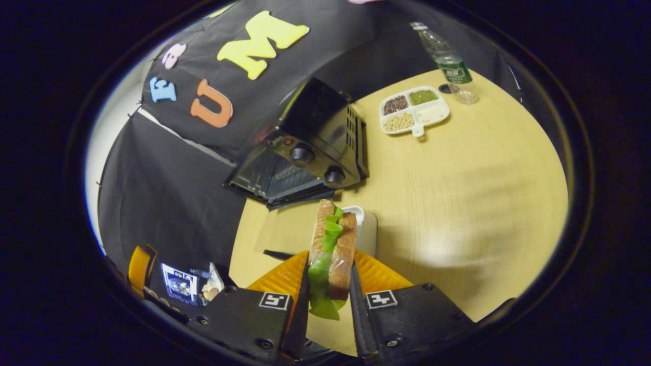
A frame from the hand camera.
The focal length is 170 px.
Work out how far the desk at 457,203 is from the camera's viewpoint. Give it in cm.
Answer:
17.3 centimetres
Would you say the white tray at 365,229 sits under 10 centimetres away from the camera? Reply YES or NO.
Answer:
NO
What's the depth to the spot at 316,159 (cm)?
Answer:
24.8 centimetres
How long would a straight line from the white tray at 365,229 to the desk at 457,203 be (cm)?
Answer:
14.2 centimetres
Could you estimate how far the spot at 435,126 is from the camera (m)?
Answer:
0.247 metres
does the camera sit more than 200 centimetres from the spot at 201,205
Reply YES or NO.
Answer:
NO
